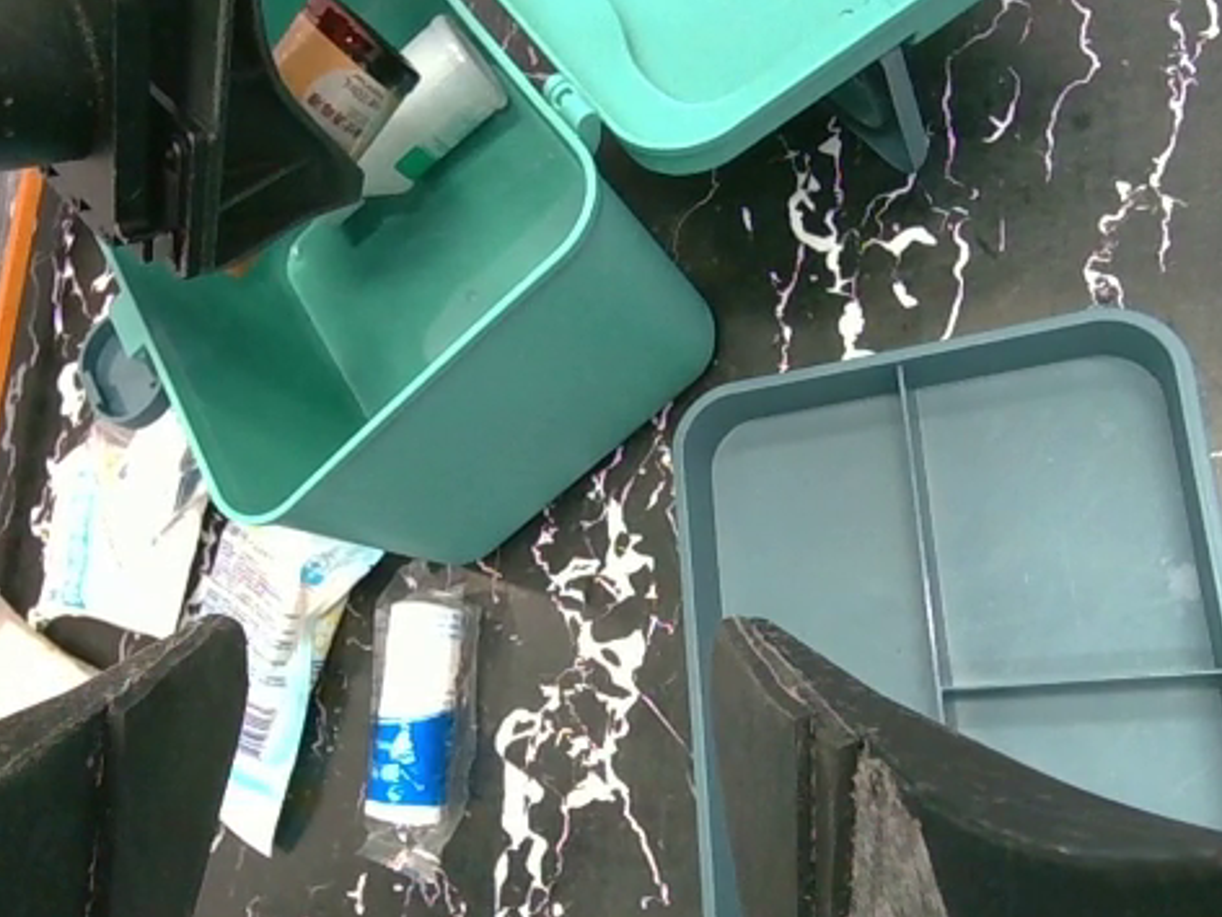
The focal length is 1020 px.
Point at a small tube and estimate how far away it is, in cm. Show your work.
Position in the image: (420, 713)
Endpoints: (370, 720), (474, 727)
Size in the image = sqrt((474 - 370)^2 + (727 - 720)^2) = 104 px
Actual size: about 4.0 cm
Depth = focal length * actual size / size in the image = 1020 * 4.0 / 104 = 39.2 cm
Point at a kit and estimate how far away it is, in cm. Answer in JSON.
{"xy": [480, 384], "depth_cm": 30.4}
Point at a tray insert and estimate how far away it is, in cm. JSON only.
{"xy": [995, 563], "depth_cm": 32.3}
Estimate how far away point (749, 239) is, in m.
0.387
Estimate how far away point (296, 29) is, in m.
0.338
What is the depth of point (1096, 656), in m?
0.305
